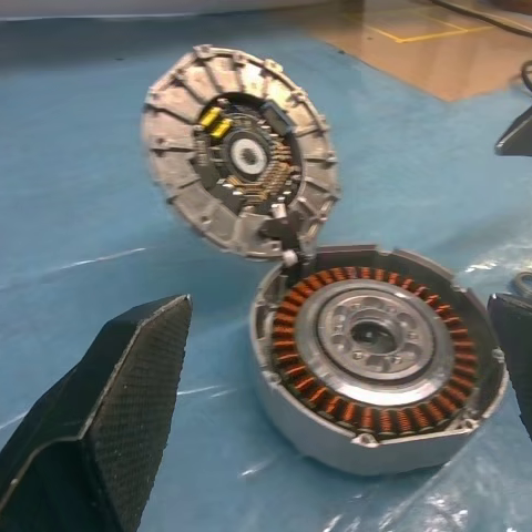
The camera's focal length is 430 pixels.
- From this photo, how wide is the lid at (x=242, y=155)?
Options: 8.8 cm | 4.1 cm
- 8.8 cm
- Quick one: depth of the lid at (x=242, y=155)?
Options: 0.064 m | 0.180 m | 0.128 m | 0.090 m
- 0.180 m
